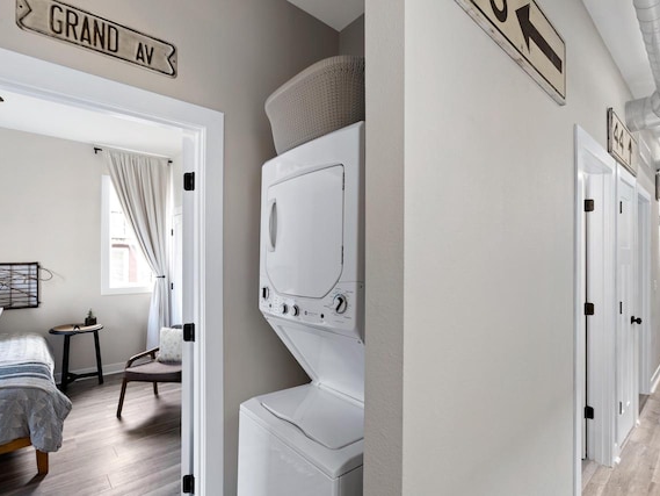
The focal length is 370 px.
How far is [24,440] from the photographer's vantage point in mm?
2285

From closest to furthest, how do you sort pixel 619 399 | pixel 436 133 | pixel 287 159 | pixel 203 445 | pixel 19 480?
pixel 436 133, pixel 287 159, pixel 203 445, pixel 19 480, pixel 619 399

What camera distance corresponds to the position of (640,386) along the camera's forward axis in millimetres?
3919

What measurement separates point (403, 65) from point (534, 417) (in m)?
1.32

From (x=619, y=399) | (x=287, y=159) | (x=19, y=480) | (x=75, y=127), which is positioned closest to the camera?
(x=287, y=159)

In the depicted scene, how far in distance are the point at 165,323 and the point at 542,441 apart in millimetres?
4305

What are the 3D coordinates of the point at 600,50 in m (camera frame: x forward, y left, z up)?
(2.31, -1.61, 1.18)

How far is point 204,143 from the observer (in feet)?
5.35

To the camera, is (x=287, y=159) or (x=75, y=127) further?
(x=75, y=127)

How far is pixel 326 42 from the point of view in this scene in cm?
222

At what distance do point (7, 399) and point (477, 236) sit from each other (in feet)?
9.24

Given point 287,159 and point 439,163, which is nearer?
point 439,163

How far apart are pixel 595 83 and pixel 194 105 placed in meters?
2.21

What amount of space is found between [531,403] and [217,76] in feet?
6.09

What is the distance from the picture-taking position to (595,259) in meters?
2.54

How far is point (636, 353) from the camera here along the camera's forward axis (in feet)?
10.6

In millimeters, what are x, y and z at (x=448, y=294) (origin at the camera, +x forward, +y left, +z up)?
(946, -293, -116)

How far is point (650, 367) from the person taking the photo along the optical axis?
394cm

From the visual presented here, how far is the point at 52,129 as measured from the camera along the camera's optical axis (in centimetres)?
377

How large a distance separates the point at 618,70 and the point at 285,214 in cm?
281

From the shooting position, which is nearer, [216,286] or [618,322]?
[216,286]

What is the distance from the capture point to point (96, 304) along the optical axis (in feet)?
14.0

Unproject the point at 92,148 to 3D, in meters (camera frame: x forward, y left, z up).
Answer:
(4.22, 2.76, 1.15)
